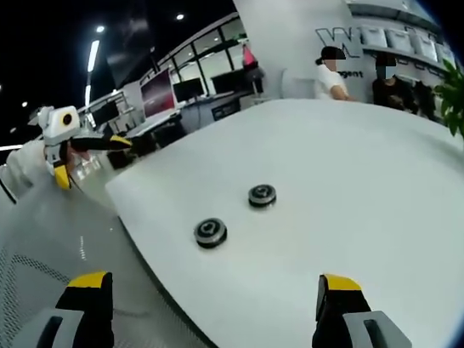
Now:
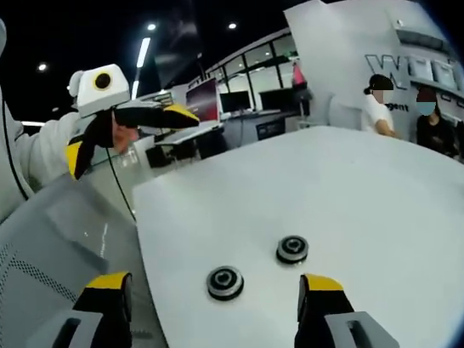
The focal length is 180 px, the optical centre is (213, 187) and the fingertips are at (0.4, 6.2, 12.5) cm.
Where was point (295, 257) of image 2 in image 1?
[265, 200]
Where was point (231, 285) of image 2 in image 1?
[215, 232]
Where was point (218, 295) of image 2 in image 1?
[206, 243]
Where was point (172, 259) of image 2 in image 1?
[158, 226]
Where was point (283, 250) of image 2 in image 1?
[253, 197]
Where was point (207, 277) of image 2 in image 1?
[194, 230]
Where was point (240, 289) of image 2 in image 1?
[225, 235]
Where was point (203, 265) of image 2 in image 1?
[186, 222]
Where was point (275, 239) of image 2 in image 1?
[245, 191]
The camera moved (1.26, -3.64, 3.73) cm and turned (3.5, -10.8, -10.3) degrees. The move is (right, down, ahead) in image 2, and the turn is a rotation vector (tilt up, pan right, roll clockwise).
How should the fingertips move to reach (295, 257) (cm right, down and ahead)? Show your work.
In image 1: (265, 200)
Lens distortion: too large to triangulate
Depth by eye ≈ 19.1 cm
Right of the camera ≈ 9.9 cm
Down from the camera ≈ 8.5 cm
Offset = (right, down, depth) - fingertips = (9.9, 8.5, 19.1) - (0.4, 6.2, 12.5) = (9.5, 2.3, 6.6) cm
Between the fingers? no
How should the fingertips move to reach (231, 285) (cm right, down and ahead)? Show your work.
In image 1: (215, 232)
Lens distortion: too large to triangulate
Depth by eye ≈ 17.6 cm
Right of the camera ≈ 1.9 cm
Down from the camera ≈ 10.7 cm
Offset = (right, down, depth) - fingertips = (1.9, 10.7, 17.6) - (0.4, 6.2, 12.5) = (1.5, 4.5, 5.1) cm
Between the fingers? no
